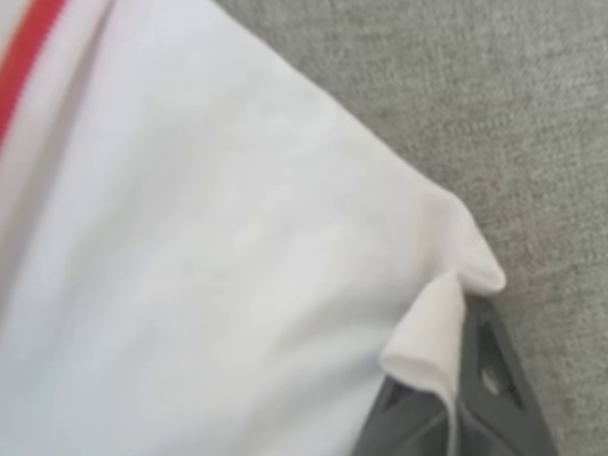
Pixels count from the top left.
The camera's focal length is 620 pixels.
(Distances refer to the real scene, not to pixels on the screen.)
Distance from the spot at (x=68, y=276) to the spot at (x=436, y=319)?
=> ~5.6 centimeters
What's the distance from my viewpoint to the spot at (x=80, y=409)?
=> ~9.7 centimeters
I'd like the distance from the camera to the spot at (x=583, y=304).
=> ~8.9 centimeters
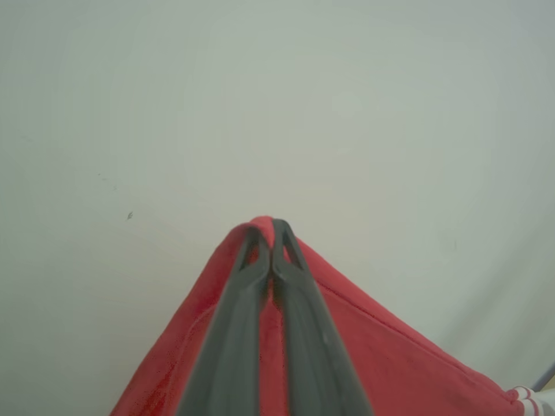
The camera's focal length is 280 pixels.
Distance from the spot at (x=149, y=167) to the spot at (x=303, y=41)?
=> ~24.0 centimeters
What's the distance from my viewpoint to the spot at (x=76, y=58)?
=> ~27.4 centimeters
I'd like the distance from the camera to the spot at (x=149, y=167).
=> ~31.6 centimeters
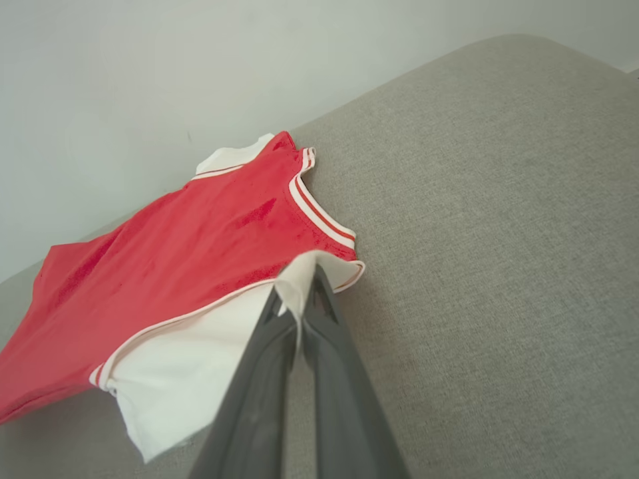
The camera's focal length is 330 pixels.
Distance from the spot at (x=301, y=181) to the spot at (x=71, y=313)?
=> ~29.4 centimeters
What's the distance from my viewpoint to the spot at (x=331, y=188)?
=> ~32.8 centimeters
I'd like the distance from the camera to the spot at (x=446, y=64).
=> ~42.0 centimeters
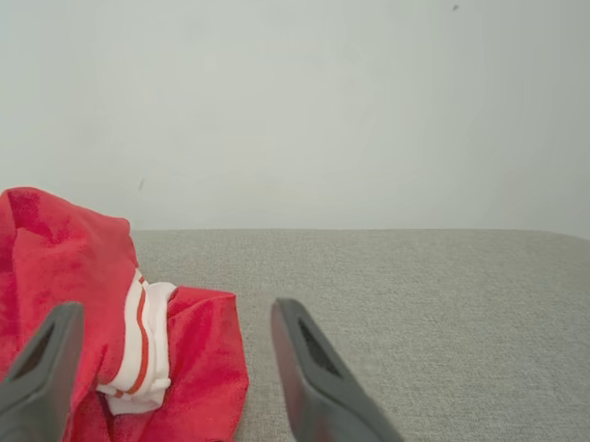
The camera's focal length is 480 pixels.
Distance from the spot at (x=418, y=123) to the spot at (x=154, y=338)?
=> ~53.7 centimeters
What's the distance from my viewpoint to the spot at (x=418, y=123)?
=> ~67.0 centimeters
I'd like the distance from the camera to the spot at (x=279, y=262).
=> ~41.7 centimeters
